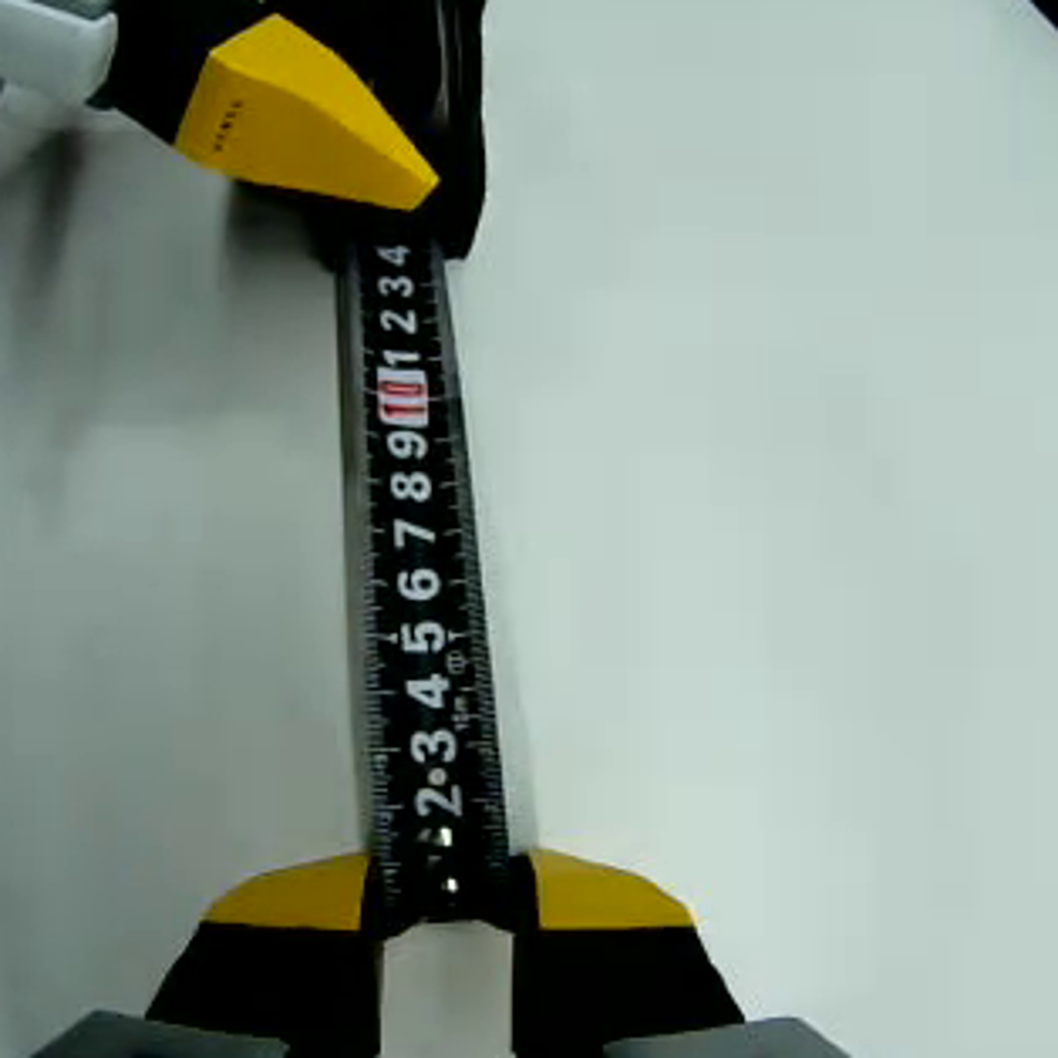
<question>Width of the tape measure at column 436, row 813 please.</question>
<answer>2.0 centimeters.</answer>
<question>How far does the camera sit from the tape measure at column 436, row 813?</question>
<answer>10.7 centimeters.</answer>
